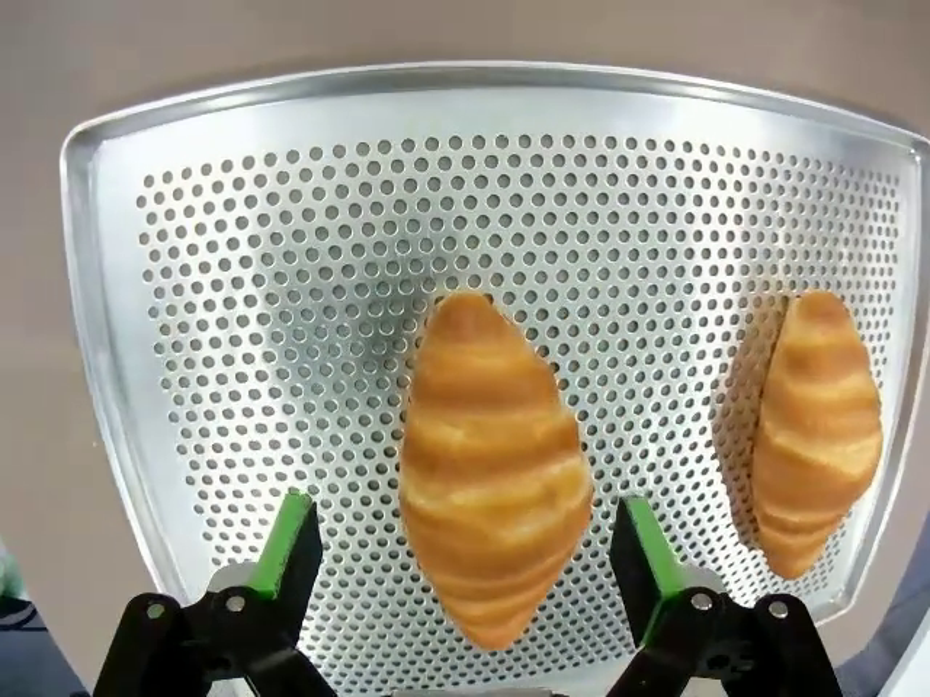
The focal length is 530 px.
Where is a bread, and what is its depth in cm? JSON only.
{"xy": [496, 475], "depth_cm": 15.8}
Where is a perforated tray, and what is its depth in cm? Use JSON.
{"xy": [269, 233], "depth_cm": 17.0}
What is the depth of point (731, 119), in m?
0.18
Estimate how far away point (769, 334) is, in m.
0.21
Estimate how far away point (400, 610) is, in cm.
22.1
